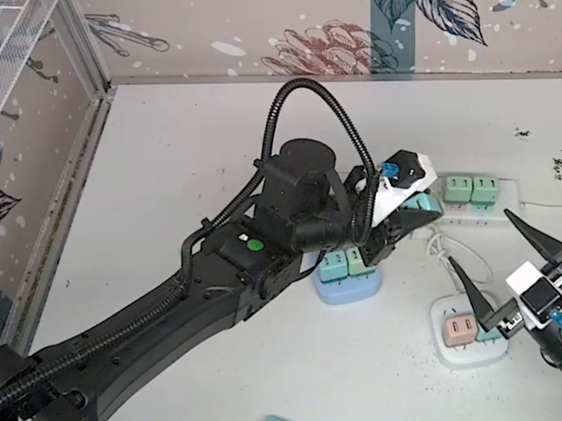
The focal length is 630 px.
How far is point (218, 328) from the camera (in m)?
0.562
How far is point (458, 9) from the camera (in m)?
1.174
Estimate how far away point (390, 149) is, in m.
0.642
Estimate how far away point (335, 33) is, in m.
1.208
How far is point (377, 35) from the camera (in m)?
1.210
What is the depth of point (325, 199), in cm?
64.2
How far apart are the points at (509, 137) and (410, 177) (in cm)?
54.7
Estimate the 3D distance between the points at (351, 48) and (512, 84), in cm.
32.9
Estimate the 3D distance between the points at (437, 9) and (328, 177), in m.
0.638
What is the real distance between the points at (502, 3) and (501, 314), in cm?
68.1
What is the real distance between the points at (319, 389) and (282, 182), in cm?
40.5
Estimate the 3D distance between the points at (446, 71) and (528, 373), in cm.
60.3
